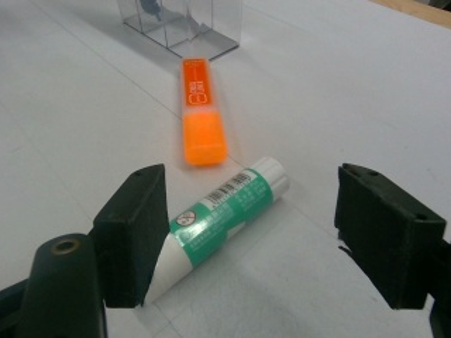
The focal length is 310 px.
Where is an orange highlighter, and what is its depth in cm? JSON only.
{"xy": [206, 147], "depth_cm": 18.6}
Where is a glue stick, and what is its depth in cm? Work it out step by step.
Location: (203, 227)
Edge pixels: (192, 207), (222, 244)
Apparent size = sqrt((222 - 192)**2 + (244 - 207)**2) = 48 px
Physical size ~ 2.4 cm
Distance = focal length * physical size / apparent size = 310 * 2.4 / 48 = 15.5 cm
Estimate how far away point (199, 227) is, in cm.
14.6
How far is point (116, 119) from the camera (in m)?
0.230
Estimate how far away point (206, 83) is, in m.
0.230
